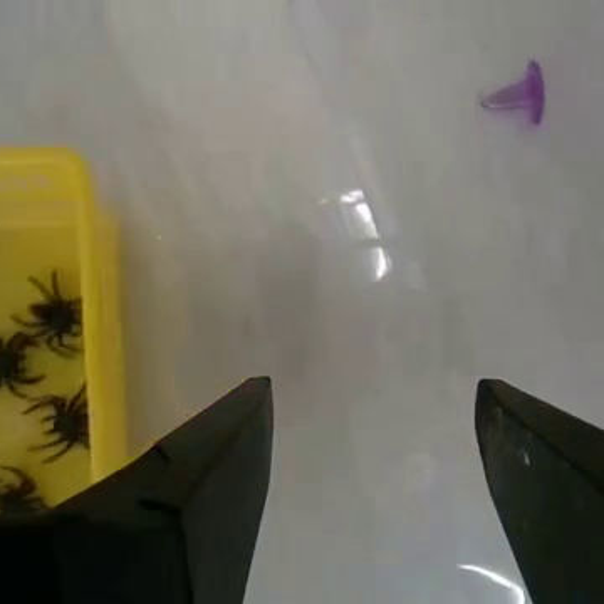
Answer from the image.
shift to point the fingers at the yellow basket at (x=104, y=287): 0.077 m to the left; 0.006 m up.
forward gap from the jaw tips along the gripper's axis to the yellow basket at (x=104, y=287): 0.058 m.
